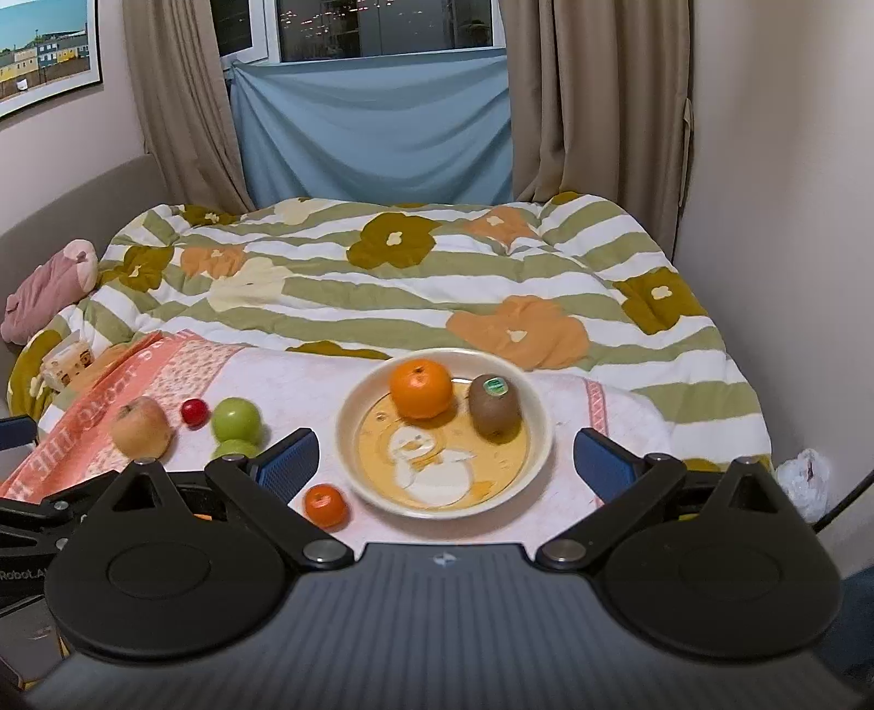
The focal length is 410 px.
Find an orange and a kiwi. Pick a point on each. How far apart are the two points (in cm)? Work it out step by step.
Orange: at (420, 385), depth ≈ 37.7 cm
Kiwi: at (492, 400), depth ≈ 36.7 cm
Difference across the image ≈ 6.8 cm
Depth difference = 37.7 - 36.7 = 1.0 cm
Straight-line distance = √(difference across the image² + depth difference²) = √(6.8² + 1.0²) = 6.9 cm
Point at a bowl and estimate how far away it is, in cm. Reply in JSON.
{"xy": [465, 363], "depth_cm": 43.5}
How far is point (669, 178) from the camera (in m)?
1.192
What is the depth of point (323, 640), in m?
0.038
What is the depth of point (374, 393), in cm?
41.6
